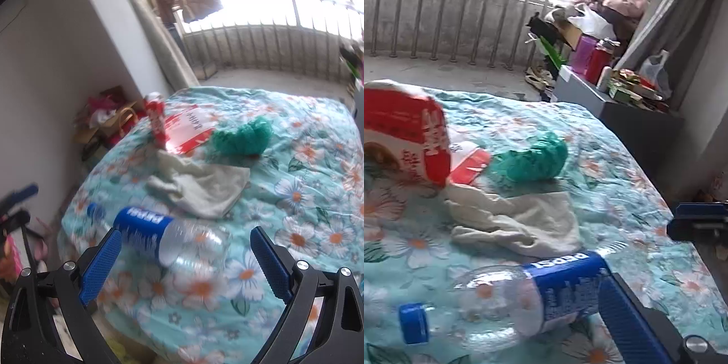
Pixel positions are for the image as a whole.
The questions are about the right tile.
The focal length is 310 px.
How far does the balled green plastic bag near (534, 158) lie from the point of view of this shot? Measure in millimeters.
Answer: ~408 mm
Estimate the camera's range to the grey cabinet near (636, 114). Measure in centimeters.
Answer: ~125.5 cm
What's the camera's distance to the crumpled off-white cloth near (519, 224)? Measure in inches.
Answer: ~13.7 in
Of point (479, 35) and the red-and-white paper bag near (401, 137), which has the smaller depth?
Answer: The red-and-white paper bag near (401, 137)
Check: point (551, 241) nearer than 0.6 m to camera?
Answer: Yes
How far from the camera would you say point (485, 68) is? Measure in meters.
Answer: ~2.224 m
